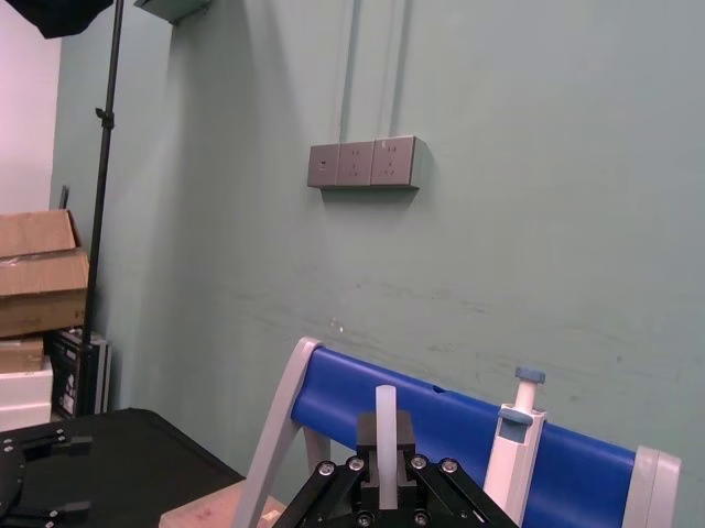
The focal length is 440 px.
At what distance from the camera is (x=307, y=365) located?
397 mm

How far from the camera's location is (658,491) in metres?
0.234

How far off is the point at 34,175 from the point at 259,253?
1831 mm

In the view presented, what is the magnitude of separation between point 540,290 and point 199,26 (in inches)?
50.33

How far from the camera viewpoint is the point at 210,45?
1.271m

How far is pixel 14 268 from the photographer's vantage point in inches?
59.52

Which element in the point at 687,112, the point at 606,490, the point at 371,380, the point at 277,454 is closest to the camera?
the point at 606,490

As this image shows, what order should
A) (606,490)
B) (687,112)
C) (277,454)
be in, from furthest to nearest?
(687,112), (277,454), (606,490)

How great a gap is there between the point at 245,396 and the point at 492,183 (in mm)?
793

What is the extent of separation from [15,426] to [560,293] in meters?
1.707

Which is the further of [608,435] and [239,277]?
[239,277]

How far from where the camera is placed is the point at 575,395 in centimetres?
60.4

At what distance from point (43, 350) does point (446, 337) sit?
5.011 ft

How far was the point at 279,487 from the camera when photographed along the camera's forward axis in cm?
100.3

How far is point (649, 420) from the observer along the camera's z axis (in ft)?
1.793

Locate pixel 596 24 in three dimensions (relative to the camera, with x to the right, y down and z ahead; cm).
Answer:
(33.8, -34.8, 60.6)

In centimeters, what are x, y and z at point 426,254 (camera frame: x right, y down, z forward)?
(12.4, -2.9, 76.9)

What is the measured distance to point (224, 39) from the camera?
1.228 m

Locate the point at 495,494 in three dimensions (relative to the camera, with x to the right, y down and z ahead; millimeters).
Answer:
(81, 131, 252)

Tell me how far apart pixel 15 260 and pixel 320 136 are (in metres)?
1.286

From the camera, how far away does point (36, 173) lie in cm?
218.8

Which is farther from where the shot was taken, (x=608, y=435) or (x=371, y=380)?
(x=608, y=435)

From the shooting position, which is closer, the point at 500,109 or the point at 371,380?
the point at 371,380
